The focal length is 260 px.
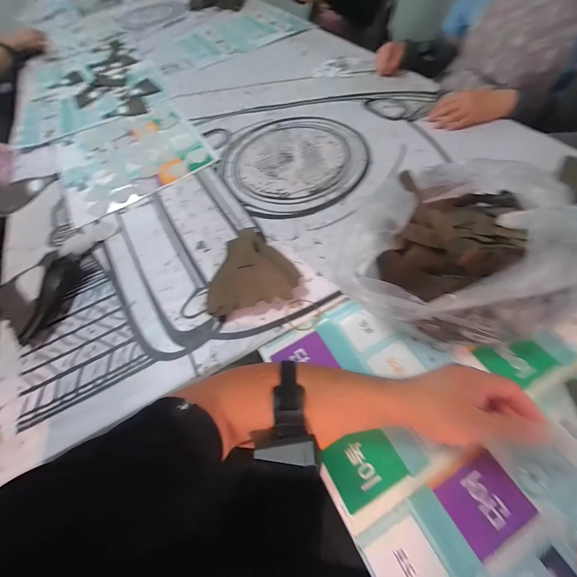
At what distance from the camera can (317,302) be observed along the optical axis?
43.9 cm

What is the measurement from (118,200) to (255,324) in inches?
21.84

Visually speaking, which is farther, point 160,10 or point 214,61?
point 160,10

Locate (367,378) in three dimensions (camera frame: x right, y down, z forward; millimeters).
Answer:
(92, 105, 305)

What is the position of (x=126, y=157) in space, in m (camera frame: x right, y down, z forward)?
(-0.450, -0.362, 0.721)

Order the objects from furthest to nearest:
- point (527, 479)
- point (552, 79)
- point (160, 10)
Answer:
point (160, 10)
point (552, 79)
point (527, 479)

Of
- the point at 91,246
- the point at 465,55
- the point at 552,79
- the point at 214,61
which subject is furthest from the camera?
the point at 214,61

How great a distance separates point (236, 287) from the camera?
441 mm

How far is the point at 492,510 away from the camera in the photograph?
29.4 centimetres

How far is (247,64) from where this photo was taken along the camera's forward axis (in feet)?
3.379

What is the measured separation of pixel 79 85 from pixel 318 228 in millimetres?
1193

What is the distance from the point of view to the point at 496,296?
0.324m

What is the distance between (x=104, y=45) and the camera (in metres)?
1.129

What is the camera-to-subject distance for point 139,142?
2.481 feet

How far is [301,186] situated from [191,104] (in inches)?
21.30

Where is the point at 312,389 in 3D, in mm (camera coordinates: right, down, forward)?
(28, 119, 307)

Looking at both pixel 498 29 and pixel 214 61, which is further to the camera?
pixel 214 61

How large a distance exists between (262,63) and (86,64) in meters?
0.716

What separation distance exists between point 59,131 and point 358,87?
990 mm

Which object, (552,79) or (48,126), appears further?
(48,126)

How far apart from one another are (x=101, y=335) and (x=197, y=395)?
11.34 inches

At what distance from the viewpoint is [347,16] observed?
1.208m

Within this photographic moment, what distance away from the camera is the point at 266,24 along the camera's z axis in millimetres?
1142
